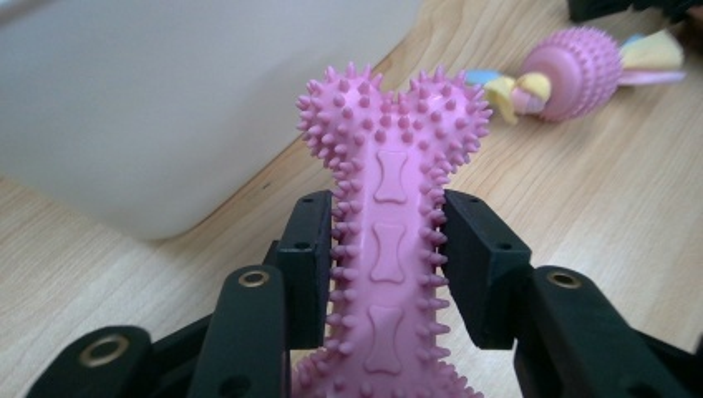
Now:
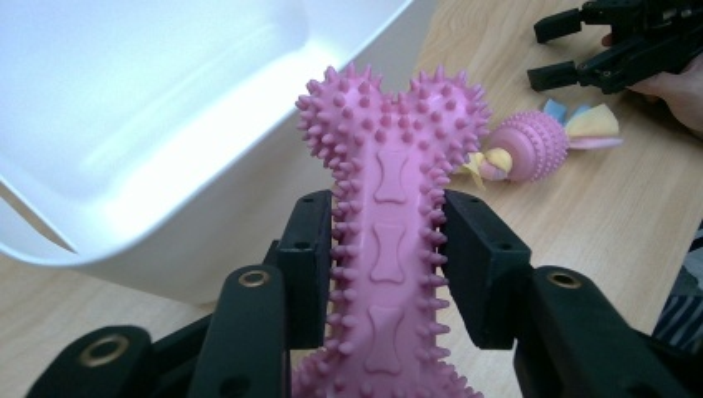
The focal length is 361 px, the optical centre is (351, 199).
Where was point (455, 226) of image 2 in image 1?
on the gripper
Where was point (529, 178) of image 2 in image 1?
[571, 111]
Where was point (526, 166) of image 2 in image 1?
[569, 94]
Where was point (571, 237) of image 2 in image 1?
[616, 190]
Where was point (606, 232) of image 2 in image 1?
[658, 186]
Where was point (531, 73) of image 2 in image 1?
[572, 1]
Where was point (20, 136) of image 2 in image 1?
out of view
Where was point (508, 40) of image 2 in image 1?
out of view
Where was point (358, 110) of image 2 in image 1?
moved
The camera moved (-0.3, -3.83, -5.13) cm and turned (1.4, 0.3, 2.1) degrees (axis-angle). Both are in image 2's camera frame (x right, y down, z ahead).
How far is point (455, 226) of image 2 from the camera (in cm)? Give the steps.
Match in image 1: it moves with the camera, so can't triangulate
Estimated depth: about 8.9 cm
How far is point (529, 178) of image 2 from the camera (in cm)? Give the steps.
Match in image 1: (571, 111)
Lens distortion: small
With the camera's turn undone = (571, 111) rotated by (-1.4, -0.3, -2.1) degrees = (564, 113)
Disparity in y = 113 - 178 = -65 px
Pixels from centre = 113 - 199 = -86 px
Depth = (focal length * move down - pixels from centre * move ahead) / disparity = (361 * (-3.83) - (-86) * (-5.13)) / (-65) = (-1382.63 - 441.18) / (-65) = -1823.81 / (-65) = 28.1 cm
